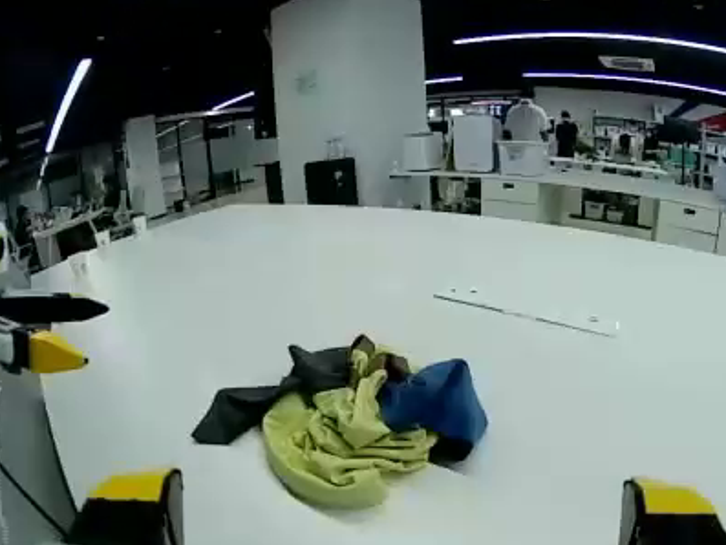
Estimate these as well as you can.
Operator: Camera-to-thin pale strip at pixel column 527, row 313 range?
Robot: 0.52 m
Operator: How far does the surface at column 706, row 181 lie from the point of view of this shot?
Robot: 3.50 m
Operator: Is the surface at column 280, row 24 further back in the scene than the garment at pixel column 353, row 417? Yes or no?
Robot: Yes
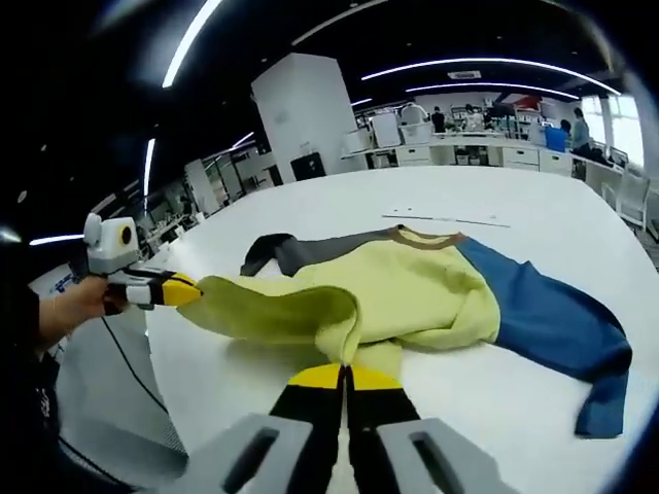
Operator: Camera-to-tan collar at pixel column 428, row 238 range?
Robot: 0.36 m
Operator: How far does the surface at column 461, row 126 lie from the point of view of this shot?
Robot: 3.96 m
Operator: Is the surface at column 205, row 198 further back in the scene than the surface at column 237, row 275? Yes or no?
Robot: Yes
